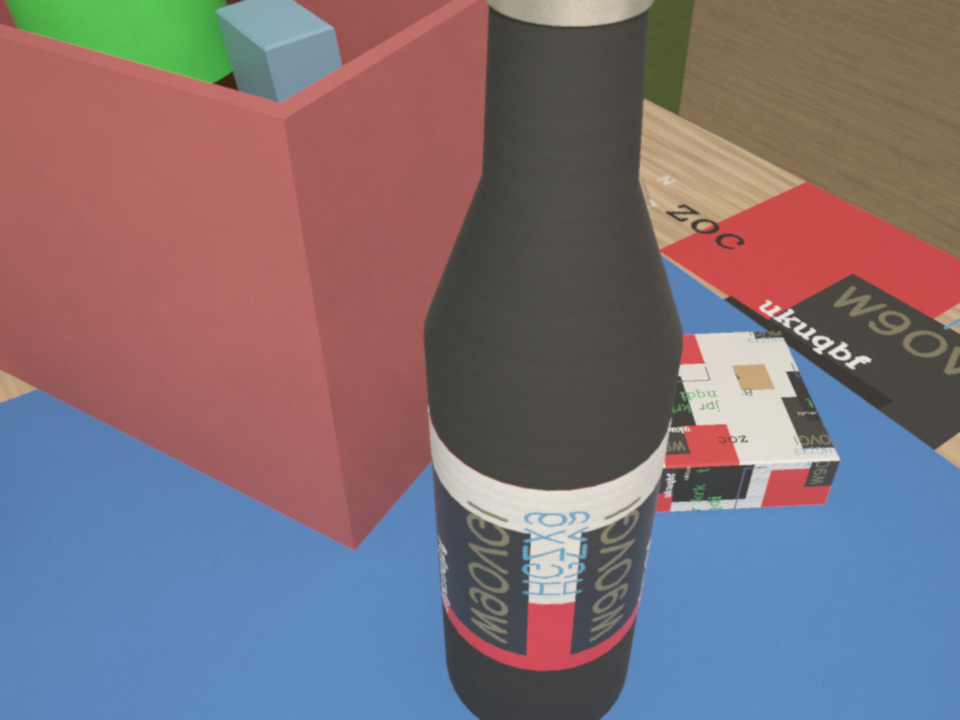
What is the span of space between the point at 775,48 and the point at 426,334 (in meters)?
2.374

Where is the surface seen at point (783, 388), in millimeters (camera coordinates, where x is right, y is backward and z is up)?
(119, -361, -11)

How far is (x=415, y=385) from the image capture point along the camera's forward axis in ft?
1.098

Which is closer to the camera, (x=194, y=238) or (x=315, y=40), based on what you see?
(x=194, y=238)

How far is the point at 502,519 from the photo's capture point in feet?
0.710

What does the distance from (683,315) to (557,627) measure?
230 millimetres

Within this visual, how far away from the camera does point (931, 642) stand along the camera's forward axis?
30.5cm

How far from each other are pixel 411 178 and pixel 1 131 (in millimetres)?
135

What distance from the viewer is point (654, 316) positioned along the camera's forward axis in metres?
0.193

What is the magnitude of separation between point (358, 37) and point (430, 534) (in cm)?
24.9

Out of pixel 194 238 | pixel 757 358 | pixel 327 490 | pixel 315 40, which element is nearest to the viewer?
pixel 194 238

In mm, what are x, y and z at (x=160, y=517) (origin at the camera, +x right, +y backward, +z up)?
(-121, -349, -60)

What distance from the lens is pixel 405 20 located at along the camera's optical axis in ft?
1.403

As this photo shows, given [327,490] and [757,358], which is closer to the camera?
[327,490]

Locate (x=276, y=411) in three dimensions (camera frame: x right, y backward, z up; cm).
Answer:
(-6.8, -30.8, -1.7)

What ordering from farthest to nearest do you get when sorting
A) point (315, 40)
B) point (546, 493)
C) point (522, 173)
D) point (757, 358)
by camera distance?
point (757, 358) > point (315, 40) > point (546, 493) > point (522, 173)

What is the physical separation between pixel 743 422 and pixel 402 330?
13.4 centimetres

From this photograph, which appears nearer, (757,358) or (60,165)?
(60,165)

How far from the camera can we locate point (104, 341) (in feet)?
1.131

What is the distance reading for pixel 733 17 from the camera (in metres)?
2.480

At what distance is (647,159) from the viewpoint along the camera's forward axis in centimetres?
55.6

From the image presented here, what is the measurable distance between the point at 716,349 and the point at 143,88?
23.9 cm

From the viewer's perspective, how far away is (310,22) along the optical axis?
34.8cm
